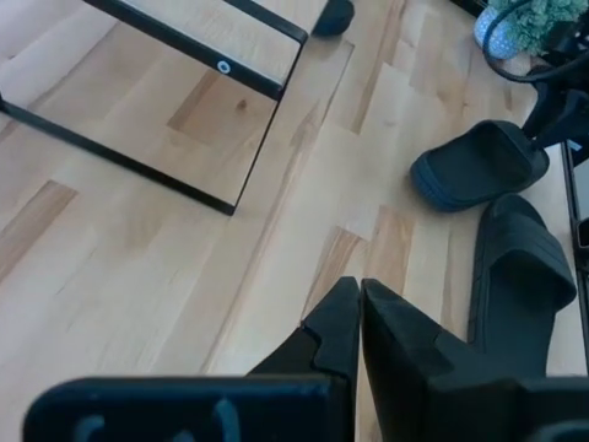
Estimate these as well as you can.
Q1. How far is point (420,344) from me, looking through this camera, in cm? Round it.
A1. about 7 centimeters

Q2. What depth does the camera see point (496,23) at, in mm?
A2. about 598 millimeters

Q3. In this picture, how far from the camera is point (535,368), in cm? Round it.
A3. about 34 centimeters

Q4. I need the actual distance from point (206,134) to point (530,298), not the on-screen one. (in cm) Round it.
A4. about 35 centimeters

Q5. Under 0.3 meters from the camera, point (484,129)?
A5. nope

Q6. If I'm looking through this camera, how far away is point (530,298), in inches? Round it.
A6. about 15 inches

